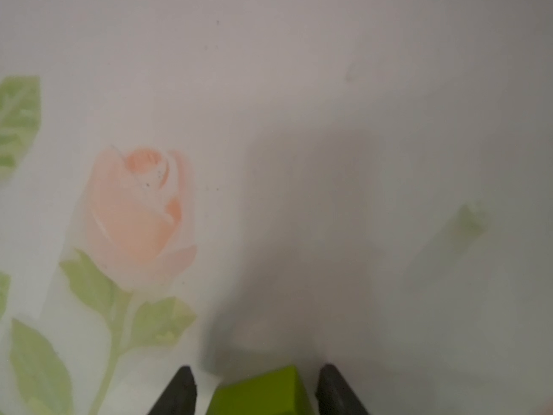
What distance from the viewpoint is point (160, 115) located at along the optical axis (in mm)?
93

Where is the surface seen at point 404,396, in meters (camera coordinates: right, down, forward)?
(0.042, 0.059, 0.098)

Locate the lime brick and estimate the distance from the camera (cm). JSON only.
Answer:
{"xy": [257, 414], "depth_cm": 8.2}

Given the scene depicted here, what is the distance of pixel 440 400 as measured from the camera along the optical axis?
0.319ft

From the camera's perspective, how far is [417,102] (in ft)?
0.284

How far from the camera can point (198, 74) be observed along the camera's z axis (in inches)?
3.55

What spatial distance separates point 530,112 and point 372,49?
0.046 metres

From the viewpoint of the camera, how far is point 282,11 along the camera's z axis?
0.086 metres

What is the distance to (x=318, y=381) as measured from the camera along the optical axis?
0.096 m

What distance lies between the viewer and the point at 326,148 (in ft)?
0.295

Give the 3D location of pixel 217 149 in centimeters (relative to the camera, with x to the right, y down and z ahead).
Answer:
(-2.0, -1.8, 9.3)

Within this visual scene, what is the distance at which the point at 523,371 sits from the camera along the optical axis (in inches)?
3.70

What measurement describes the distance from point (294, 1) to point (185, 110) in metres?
0.045

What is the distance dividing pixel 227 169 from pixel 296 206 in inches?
0.99

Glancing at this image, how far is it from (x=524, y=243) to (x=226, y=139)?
0.094 metres

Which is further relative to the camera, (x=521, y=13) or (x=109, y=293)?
(x=109, y=293)
